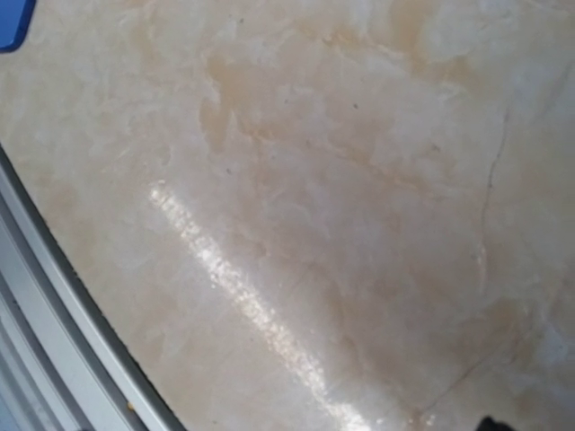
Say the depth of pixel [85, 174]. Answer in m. ~0.238 m
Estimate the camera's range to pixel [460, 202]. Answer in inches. ~7.0 in
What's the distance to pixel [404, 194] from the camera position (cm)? ~18.6 cm
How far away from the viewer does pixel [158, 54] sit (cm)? ~23.2 cm
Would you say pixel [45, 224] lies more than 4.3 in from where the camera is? yep
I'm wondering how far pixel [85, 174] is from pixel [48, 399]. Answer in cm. ~12.7 cm
